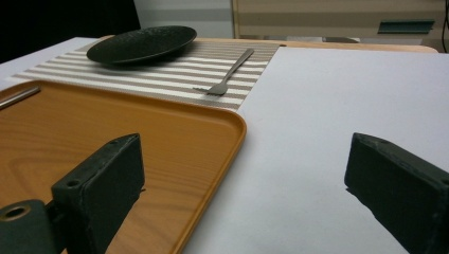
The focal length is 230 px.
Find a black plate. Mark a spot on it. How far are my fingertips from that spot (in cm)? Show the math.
Where the fingertips would meet: at (242, 140), depth ~ 11.2 cm
Black plate: at (136, 46), depth ~ 46.8 cm
Ahead = object depth - fingertip depth = 46.8 - 11.2 = 35.6 cm
Right of the fingertips ~ -18.8 cm
Down from the fingertips ~ -17.1 cm
Distance = sqrt(ahead**2 + right**2 + down**2) = sqrt(35.6**2 + (-18.8)**2 + (-17.1)**2) = 43.7 cm
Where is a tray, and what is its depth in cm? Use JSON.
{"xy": [58, 125], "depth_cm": 26.3}
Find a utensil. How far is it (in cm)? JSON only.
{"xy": [218, 89], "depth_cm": 29.9}
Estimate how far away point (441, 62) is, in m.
0.301
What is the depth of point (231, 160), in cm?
18.4
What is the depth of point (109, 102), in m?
0.297
